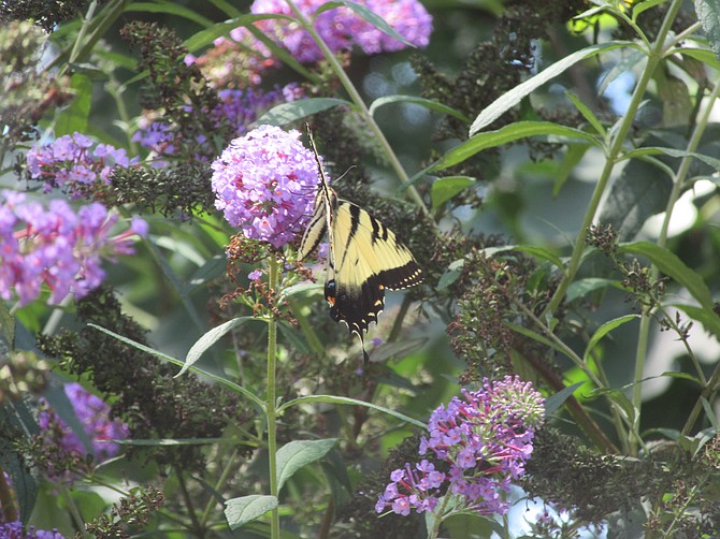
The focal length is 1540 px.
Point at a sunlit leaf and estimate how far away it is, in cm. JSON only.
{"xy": [538, 82], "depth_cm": 51.6}
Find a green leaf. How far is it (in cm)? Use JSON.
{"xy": [182, 364], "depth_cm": 45.5}
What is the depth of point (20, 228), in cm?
41.2
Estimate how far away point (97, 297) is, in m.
0.54
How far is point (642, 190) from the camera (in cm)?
60.1
